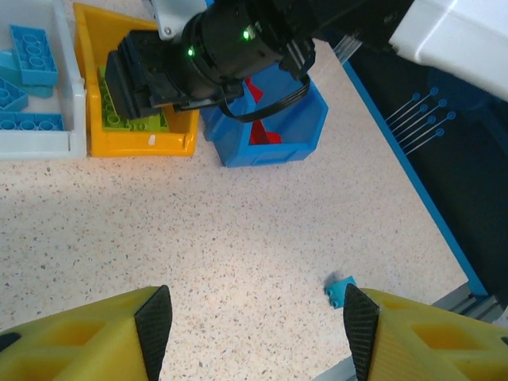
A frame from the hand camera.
**Question:** Suppose a camera move to centre the white bin near (48, 143) is too large. Which side of centre will the white bin near (48, 143) end up on, right or left?
**Answer:** Right

**Question:** If the white bin near (48, 143) must end up exactly halfway across the photo, which way does it travel, right or left?
**Answer:** Right

